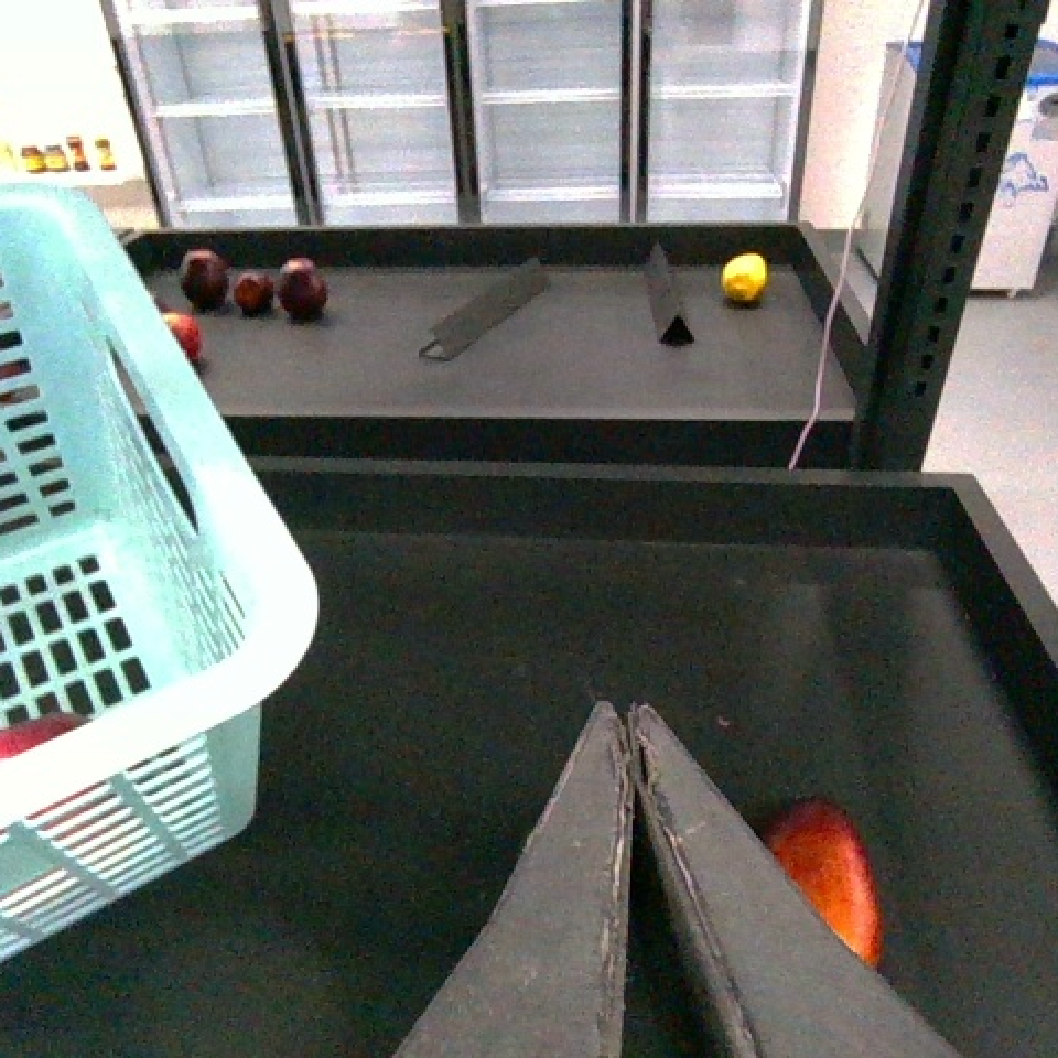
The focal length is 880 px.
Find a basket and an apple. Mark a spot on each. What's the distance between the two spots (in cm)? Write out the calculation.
Basket: pixel (34, 574), depth ~ 46.5 cm
Apple: pixel (812, 838), depth ~ 48.9 cm
Difference across the image ~ 44.8 cm
Depth difference = 48.9 - 46.5 = 2.4 cm
Total distance = sqrt(difference across the image**2 + depth difference**2) = sqrt(44.8**2 + 2.4**2) = 44.9 cm
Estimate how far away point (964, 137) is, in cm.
62.8
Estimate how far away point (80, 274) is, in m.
0.364
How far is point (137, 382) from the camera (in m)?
0.318
